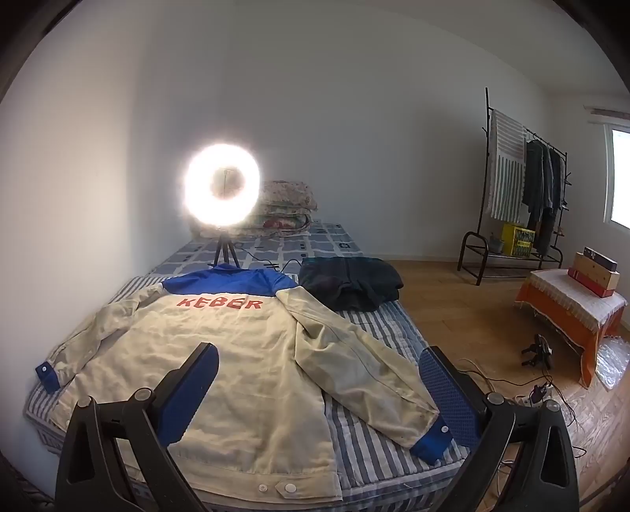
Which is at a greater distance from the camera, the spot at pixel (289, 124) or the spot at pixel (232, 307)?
When the spot at pixel (289, 124) and the spot at pixel (232, 307) are compared by camera distance, the farther is the spot at pixel (289, 124).

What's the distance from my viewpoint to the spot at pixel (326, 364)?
From where the picture was taken, the spot at pixel (326, 364) is about 383 mm away.

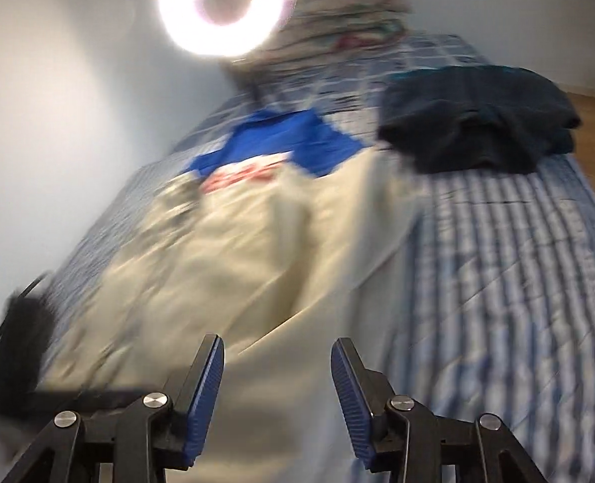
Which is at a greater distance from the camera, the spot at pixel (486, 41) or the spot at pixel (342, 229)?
When the spot at pixel (486, 41) and the spot at pixel (342, 229) are compared by camera distance, the farther is the spot at pixel (486, 41).

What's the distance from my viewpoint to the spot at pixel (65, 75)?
From where the picture was taken, the spot at pixel (65, 75) is about 483 mm away.

